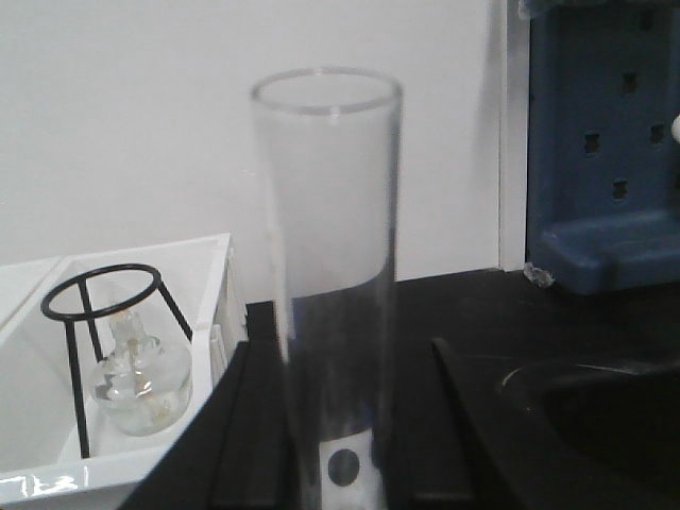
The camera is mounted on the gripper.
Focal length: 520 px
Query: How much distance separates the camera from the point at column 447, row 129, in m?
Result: The point at column 447, row 129 sits about 0.552 meters away.
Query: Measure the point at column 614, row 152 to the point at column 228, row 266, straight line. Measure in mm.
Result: The distance is about 406 millimeters.
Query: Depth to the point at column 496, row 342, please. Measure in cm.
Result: Approximately 48.4 centimeters.
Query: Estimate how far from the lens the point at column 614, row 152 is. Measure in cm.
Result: Its depth is about 54.7 centimeters.
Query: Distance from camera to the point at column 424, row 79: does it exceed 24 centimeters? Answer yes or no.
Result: yes
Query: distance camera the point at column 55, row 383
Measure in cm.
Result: Estimated at 41.6 centimeters.
